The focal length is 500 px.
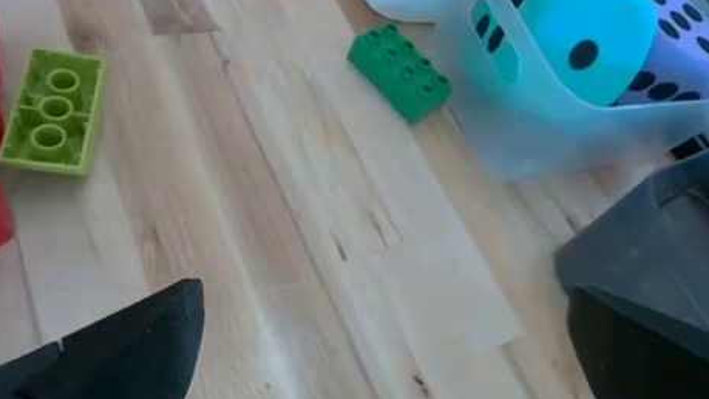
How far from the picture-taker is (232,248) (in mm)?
240

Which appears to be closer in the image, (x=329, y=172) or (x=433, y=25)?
(x=329, y=172)

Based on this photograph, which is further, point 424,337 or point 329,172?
point 329,172

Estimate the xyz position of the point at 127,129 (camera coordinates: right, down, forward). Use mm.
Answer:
(-115, -35, 252)

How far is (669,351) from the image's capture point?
3.11 inches

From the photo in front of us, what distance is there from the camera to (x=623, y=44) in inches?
11.26

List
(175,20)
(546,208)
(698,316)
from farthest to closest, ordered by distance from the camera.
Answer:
(546,208), (175,20), (698,316)

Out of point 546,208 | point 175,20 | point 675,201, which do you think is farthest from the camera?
point 675,201

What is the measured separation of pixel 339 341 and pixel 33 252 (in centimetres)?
13.9

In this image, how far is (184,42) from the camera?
11.54 inches

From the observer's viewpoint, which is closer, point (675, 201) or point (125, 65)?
point (125, 65)

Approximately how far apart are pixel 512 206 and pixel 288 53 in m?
0.170

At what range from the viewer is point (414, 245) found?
0.911 ft

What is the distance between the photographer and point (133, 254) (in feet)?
0.727

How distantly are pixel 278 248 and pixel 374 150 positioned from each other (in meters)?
0.090

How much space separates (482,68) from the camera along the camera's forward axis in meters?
0.309

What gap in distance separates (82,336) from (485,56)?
0.280 metres

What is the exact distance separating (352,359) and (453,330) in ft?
0.192

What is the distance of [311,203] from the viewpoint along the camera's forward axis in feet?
0.878

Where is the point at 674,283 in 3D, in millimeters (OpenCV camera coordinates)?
(149, 39, 236)

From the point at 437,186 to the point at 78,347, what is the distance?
25.2cm

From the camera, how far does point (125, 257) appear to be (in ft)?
0.721

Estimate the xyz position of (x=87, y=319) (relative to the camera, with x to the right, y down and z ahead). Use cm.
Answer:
(-11.0, 4.9, 20.2)
